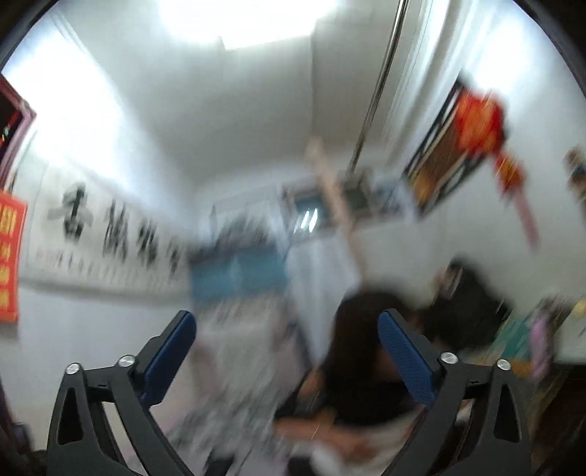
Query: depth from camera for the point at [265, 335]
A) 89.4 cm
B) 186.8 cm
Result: B) 186.8 cm
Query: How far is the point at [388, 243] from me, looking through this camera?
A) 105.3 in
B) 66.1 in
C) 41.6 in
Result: A) 105.3 in
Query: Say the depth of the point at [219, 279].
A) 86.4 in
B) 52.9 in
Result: A) 86.4 in
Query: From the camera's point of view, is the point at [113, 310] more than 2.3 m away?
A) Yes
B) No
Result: B) No
